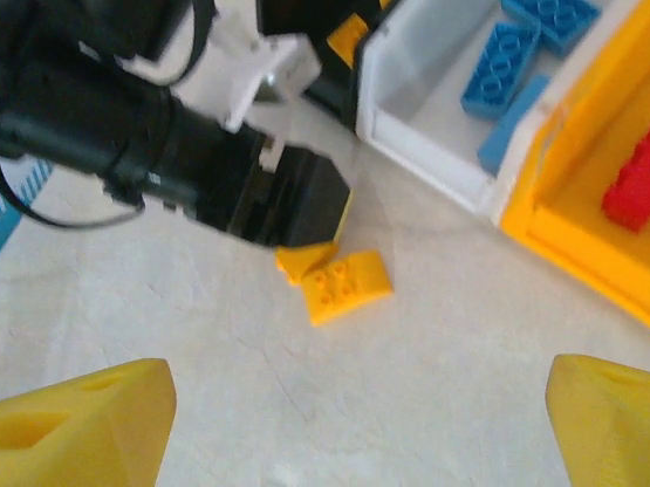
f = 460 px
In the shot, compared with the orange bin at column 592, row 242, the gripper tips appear lower.
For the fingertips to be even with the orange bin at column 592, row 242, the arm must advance 5 in.
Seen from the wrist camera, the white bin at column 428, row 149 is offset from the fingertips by 2 in to the right.
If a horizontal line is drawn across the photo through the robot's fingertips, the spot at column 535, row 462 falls below it.
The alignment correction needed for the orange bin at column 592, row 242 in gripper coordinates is 5 in to the right and 2 in down.
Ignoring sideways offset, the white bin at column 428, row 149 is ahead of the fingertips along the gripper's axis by 8 in.
